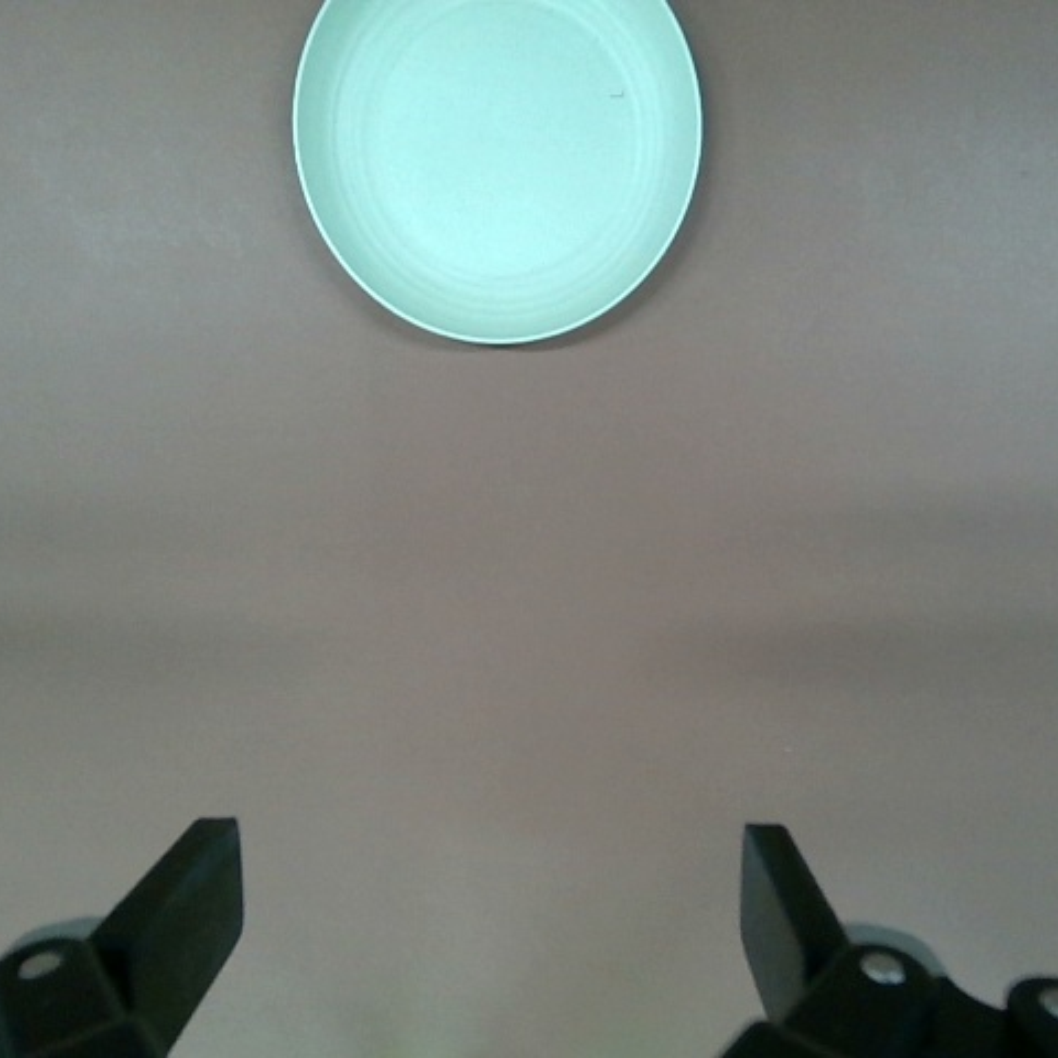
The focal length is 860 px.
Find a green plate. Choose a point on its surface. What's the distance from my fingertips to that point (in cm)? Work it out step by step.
Where the fingertips would meet: at (500, 842), depth ≈ 16.4 cm
Green plate: at (497, 168), depth ≈ 49.0 cm
Forward = object depth - fingertip depth = 49.0 - 16.4 = 32.6 cm
Right of the fingertips ≈ -2.4 cm
Down from the fingertips ≈ -27.0 cm
Total distance = sqrt(forward^2 + right^2 + down^2) = sqrt(32.6^2 + (-2.4)^2 + (-27.0)^2) = 42.4 cm
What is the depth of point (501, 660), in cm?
56.0
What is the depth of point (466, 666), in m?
0.562
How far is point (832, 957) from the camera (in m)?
0.110
